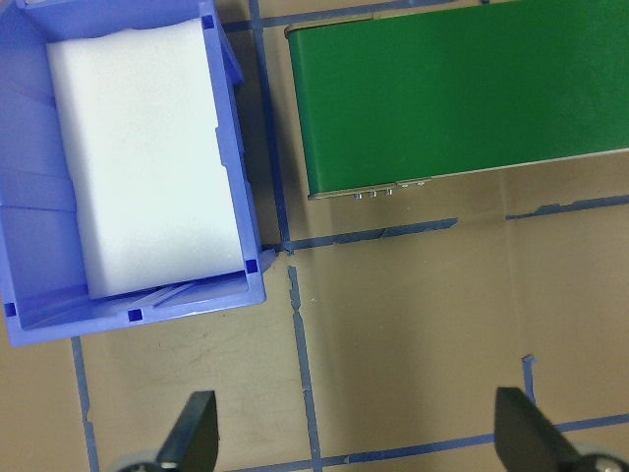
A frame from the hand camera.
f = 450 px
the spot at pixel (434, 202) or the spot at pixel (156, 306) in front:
the spot at pixel (156, 306)
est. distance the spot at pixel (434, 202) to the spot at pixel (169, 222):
11 inches
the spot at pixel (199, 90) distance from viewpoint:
18 inches
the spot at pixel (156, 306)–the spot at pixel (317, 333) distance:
8 inches
